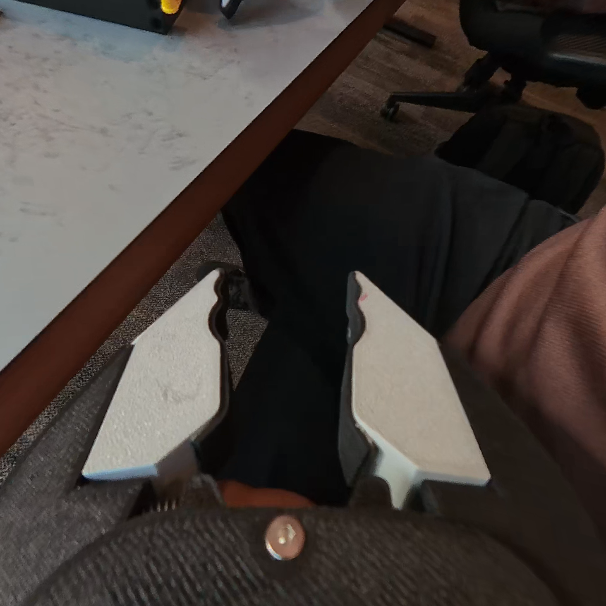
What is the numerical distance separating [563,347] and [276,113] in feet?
0.543

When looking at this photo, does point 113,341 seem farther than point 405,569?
Yes

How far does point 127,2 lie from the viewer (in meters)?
0.153

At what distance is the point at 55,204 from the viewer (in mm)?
114

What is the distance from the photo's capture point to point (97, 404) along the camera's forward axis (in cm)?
7.3

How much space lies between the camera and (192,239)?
0.496 ft

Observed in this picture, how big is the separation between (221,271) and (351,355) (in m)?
0.064

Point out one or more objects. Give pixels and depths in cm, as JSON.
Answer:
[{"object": "office chair", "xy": [558, 53], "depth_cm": 24.4}]

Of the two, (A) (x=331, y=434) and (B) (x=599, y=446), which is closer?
(B) (x=599, y=446)

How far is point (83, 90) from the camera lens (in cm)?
14.1

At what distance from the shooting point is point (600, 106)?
2.714 feet

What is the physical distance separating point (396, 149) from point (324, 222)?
3.569 ft

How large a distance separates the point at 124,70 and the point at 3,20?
6.5cm

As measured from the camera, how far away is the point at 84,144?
12.8 centimetres

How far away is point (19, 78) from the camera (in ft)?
0.451

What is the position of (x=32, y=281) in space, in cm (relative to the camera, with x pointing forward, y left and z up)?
(10.1, 8.5, 0.7)

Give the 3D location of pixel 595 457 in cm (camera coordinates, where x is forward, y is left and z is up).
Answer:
(11.3, -9.5, -5.0)
